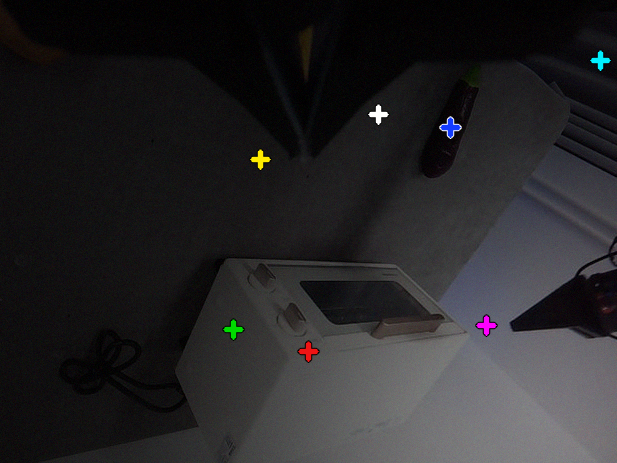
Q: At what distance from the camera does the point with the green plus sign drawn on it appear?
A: 52.0 cm
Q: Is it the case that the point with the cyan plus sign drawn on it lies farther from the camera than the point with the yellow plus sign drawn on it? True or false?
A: true
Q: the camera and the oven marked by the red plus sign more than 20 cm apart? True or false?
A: true
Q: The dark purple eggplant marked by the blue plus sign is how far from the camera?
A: 65.1 cm
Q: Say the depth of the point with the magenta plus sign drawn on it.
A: 154.7 cm
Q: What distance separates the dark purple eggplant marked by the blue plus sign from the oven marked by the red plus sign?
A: 39.1 cm
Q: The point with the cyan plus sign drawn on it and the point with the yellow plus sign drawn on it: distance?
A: 143.9 cm
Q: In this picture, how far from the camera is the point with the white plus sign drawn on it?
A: 60.7 cm
